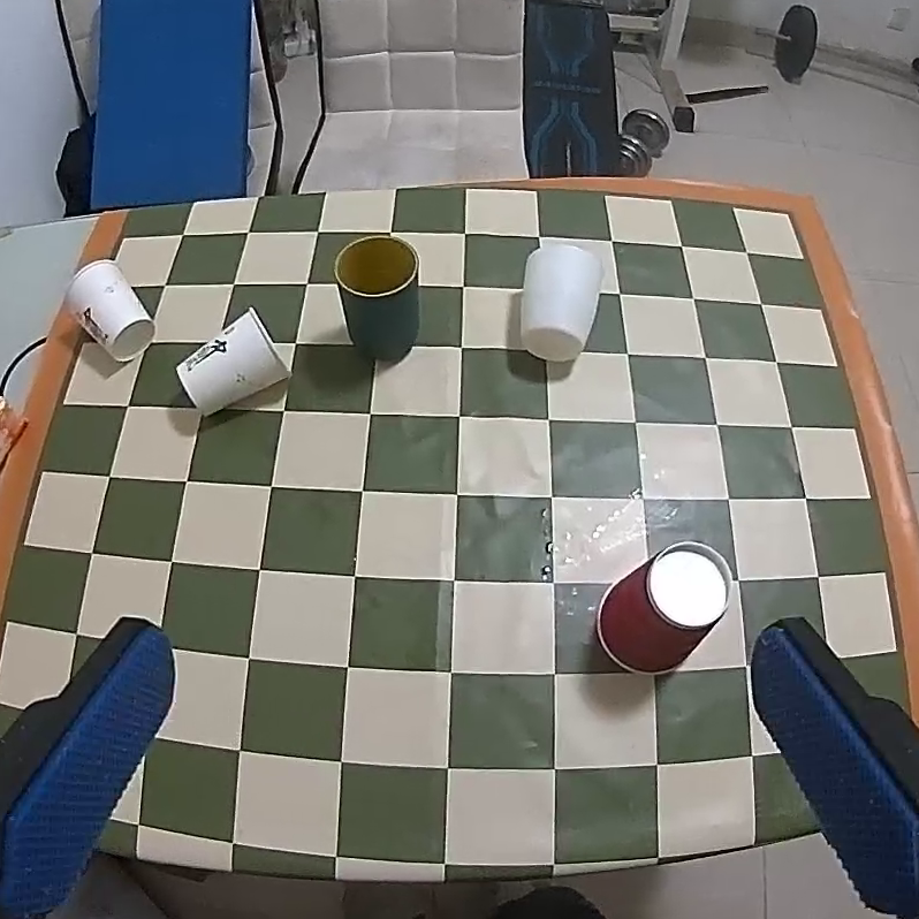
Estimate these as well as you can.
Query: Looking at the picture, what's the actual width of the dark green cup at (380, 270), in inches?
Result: 2.7 inches
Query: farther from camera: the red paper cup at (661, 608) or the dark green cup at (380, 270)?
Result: The dark green cup
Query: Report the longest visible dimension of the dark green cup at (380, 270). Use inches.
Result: 4.7 inches
